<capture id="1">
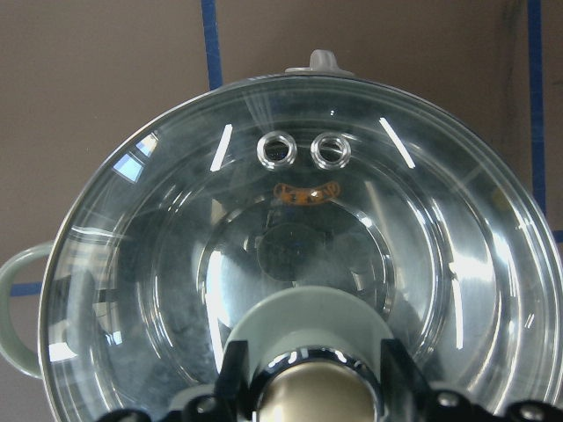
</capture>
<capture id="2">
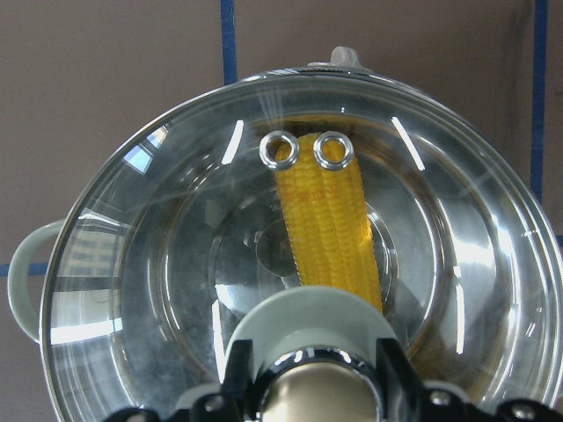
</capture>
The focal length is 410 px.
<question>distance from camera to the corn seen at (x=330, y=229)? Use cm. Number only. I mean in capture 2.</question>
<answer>23.0</answer>
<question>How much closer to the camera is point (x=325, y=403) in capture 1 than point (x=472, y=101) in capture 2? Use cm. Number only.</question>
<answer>19.1</answer>
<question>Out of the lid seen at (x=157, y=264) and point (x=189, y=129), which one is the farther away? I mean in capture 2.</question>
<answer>lid seen at (x=157, y=264)</answer>
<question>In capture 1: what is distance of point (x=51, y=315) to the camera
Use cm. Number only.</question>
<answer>18.0</answer>
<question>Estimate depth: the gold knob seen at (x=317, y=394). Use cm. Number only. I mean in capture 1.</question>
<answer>12.8</answer>
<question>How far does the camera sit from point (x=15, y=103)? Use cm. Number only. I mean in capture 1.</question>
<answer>30.3</answer>
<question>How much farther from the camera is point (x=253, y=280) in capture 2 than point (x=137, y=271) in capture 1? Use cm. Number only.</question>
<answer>8.5</answer>
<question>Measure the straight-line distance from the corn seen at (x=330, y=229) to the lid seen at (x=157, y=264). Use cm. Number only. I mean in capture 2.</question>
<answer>11.5</answer>
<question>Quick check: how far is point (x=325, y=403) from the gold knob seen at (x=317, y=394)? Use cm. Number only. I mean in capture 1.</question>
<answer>0.4</answer>
